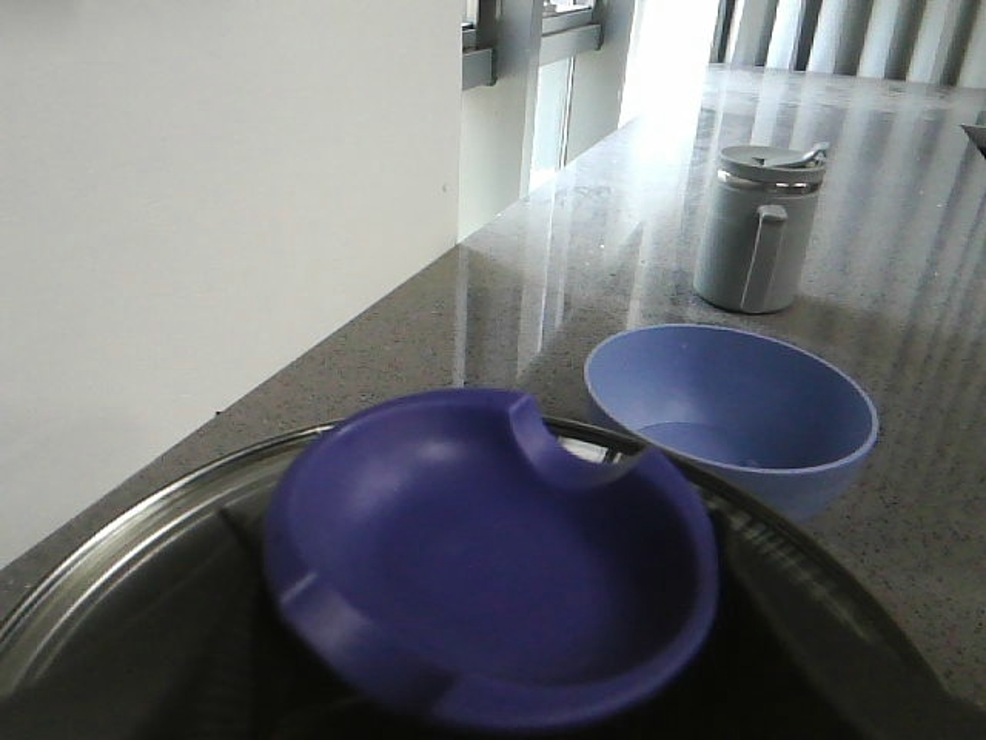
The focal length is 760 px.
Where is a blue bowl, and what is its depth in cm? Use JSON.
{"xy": [741, 404], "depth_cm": 45.9}
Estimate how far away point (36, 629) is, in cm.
14.7
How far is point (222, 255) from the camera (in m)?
0.430
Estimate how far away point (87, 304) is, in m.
0.351
